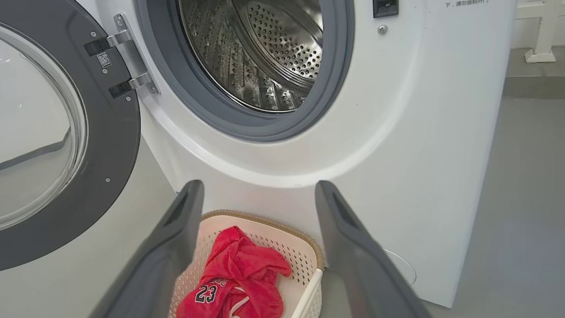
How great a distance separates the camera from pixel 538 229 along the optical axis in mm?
547

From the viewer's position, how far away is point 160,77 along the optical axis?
45.0 centimetres

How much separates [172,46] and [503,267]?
65.8 centimetres

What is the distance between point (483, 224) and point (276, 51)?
0.55 metres

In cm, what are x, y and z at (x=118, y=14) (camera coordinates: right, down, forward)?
(-25.4, -22.5, 39.4)

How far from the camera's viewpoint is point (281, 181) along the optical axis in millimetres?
459

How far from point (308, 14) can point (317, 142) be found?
345mm

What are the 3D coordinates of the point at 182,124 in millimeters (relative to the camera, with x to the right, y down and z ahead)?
(-184, -63, 496)

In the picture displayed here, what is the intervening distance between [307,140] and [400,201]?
13.6 cm

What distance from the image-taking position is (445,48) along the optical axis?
241 mm

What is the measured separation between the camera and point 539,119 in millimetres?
778

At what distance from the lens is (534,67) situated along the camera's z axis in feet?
2.74

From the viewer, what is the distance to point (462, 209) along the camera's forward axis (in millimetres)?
328

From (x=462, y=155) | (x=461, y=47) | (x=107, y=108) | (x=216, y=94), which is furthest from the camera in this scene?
(x=216, y=94)

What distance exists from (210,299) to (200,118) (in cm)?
29.0

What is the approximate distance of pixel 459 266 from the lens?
1.256 feet

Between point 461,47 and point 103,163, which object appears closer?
point 461,47

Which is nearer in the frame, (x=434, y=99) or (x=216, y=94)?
(x=434, y=99)

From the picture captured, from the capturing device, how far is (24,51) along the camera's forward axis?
1.046ft

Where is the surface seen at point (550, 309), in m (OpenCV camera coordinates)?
(0.389, 0.219, 0.442)

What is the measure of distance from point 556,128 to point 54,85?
107.4 cm

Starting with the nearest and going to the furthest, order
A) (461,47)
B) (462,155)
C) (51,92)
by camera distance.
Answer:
(461,47)
(462,155)
(51,92)
